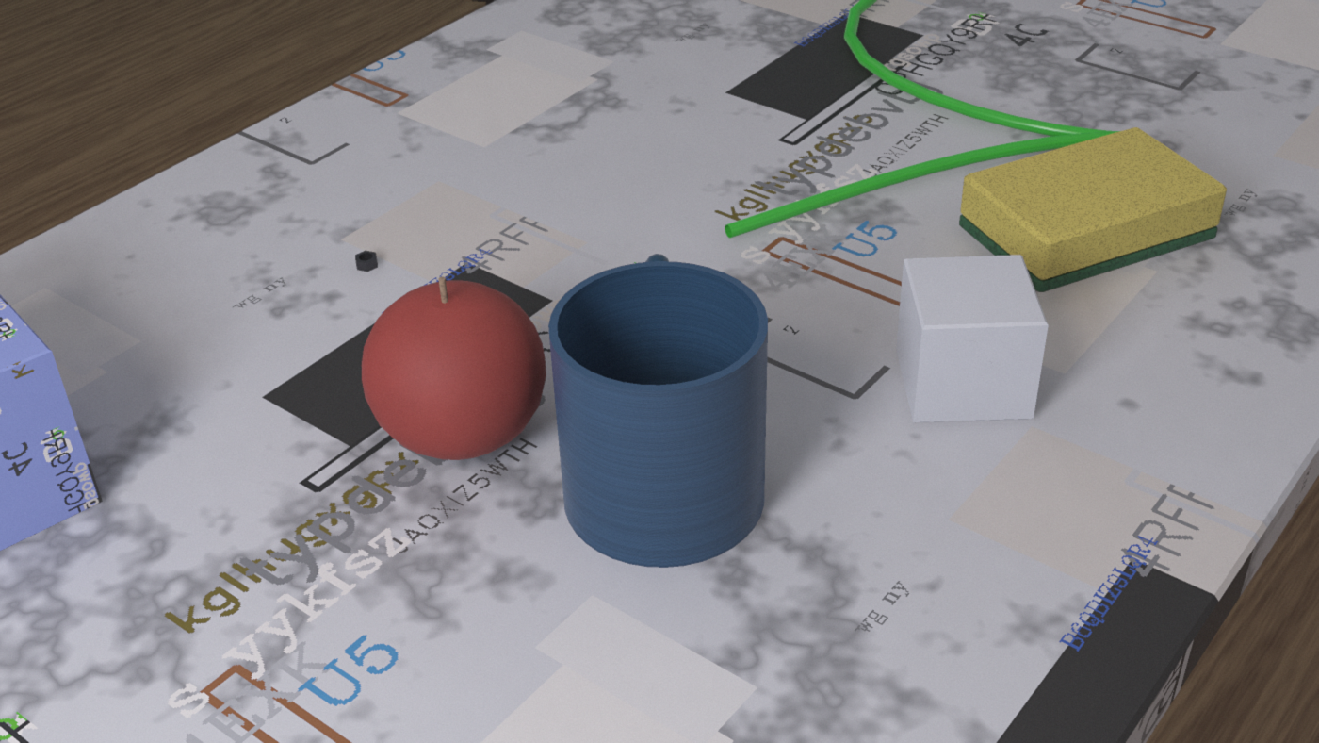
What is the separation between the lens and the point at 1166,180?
698 mm

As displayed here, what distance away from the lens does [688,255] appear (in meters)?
0.711

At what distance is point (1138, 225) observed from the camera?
0.681 m

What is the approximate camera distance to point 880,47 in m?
0.876

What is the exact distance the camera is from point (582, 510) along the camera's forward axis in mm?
552

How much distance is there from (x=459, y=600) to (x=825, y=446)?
15.8cm

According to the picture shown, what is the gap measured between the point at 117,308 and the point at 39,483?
0.474ft

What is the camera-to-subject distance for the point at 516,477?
1.942 feet

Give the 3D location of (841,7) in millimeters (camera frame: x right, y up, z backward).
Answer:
(110, 219, -920)

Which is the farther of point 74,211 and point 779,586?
point 74,211

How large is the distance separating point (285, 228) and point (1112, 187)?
38.9 cm

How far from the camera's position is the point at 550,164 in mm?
781

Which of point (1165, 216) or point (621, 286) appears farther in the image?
point (1165, 216)

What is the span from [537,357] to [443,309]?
41 millimetres

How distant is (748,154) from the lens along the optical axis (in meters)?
0.784

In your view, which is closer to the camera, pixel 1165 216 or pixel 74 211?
pixel 1165 216

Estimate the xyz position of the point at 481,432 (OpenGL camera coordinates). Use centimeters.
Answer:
(-6.6, -2.3, -57.0)
